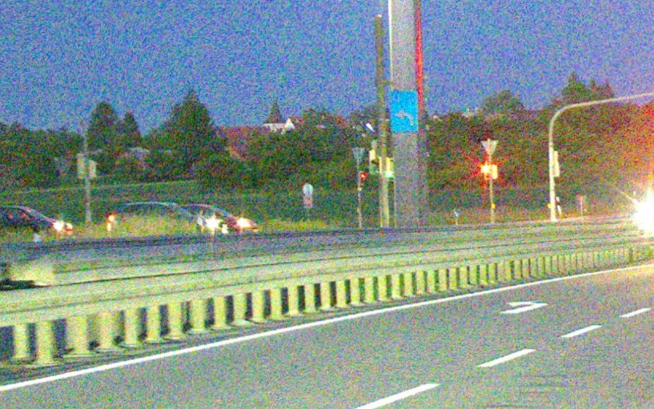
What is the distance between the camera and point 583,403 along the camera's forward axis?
22.0 metres

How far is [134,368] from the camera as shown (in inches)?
1049

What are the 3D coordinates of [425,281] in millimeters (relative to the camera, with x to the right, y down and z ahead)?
(1623, 1255, 45098)

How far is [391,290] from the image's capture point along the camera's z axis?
138 feet

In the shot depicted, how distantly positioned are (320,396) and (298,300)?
44.5 ft

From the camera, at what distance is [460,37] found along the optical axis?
49.1 metres

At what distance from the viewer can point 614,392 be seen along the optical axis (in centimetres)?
2367

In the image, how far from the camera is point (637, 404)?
2200 centimetres

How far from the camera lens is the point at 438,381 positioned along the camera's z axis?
25.1 meters

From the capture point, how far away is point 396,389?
78.2ft

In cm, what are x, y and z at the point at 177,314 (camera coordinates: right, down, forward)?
(-163, 120, 3004)

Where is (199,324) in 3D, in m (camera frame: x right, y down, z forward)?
(-1.44, 1.35, 31.30)

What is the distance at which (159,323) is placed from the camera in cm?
2928
